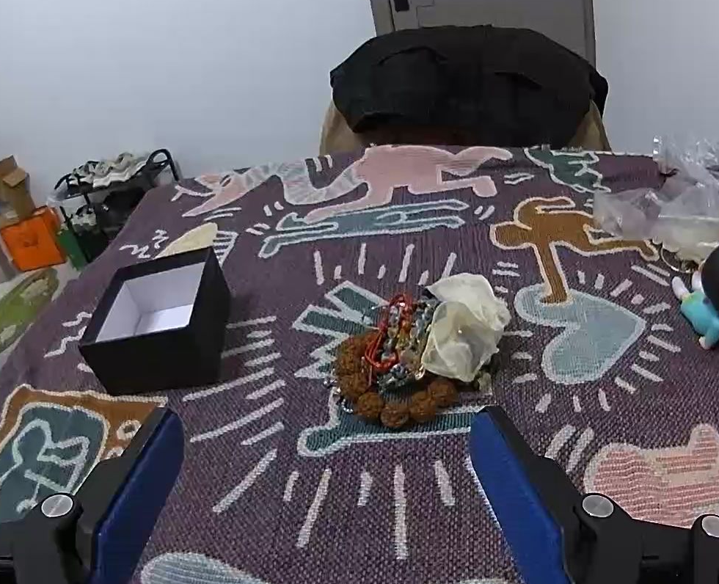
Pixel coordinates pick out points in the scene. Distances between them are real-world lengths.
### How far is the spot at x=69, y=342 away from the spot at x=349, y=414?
roughly 32.1 cm

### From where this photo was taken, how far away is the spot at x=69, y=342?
roughly 40.7 cm

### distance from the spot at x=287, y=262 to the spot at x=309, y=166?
roughly 21.7 cm

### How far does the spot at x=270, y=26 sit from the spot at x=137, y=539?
roughly 187.2 cm

